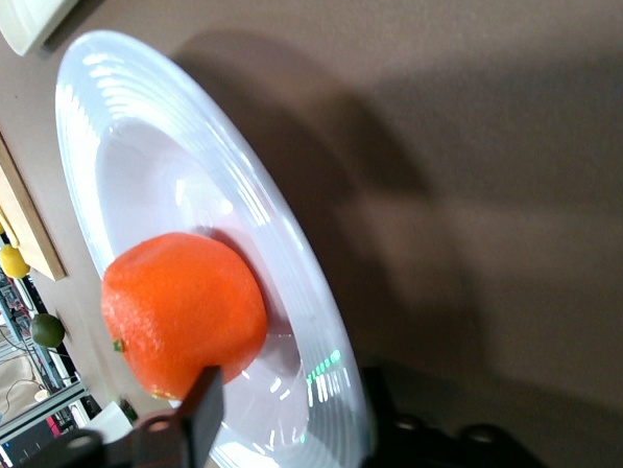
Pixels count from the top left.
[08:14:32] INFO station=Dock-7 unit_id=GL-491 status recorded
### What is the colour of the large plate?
White.

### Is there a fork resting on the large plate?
No, there is no fork on the large plate.

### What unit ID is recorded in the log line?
The recorded unit ID is GL-491.

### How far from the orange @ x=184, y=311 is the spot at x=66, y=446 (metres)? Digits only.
0.052

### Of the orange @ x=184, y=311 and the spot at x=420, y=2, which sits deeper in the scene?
orange @ x=184, y=311

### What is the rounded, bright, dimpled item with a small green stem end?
An orange.

